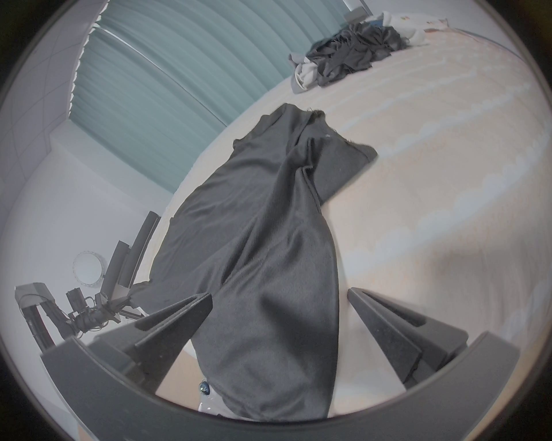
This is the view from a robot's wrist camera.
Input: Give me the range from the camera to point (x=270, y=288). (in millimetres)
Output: 109 mm
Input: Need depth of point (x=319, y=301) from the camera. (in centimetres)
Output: 8.4 cm
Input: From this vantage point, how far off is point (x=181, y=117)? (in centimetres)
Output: 133.0 cm
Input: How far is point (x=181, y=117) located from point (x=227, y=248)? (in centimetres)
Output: 197.7 cm
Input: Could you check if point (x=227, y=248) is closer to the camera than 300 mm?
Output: yes
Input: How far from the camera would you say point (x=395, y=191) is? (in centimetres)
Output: 8.7 cm
